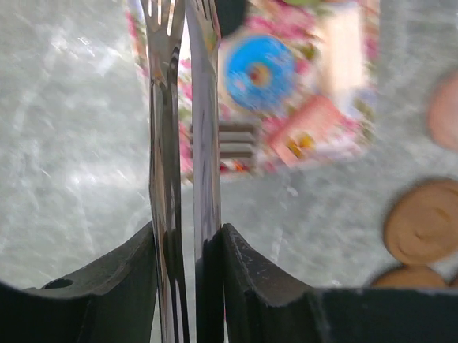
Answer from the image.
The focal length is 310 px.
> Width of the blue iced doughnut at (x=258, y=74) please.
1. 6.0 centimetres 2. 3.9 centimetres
1
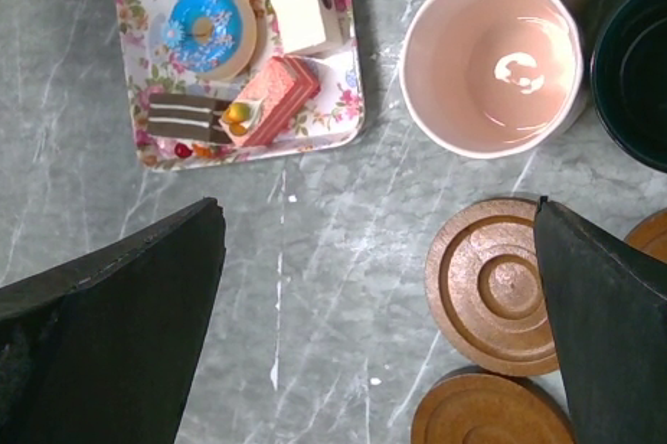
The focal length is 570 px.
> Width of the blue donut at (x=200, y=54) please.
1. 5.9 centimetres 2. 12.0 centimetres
1
